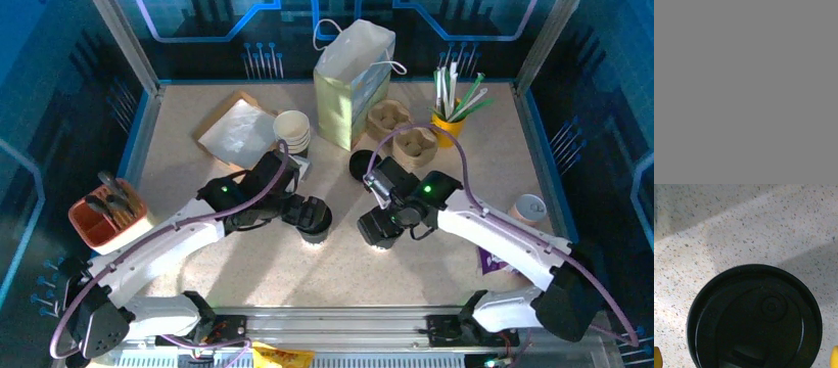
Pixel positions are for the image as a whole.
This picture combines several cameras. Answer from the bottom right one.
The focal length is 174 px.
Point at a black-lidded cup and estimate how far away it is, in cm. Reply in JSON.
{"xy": [754, 329], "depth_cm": 11.5}
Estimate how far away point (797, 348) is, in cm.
11.5
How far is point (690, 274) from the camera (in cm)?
21.5
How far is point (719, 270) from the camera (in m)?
0.21
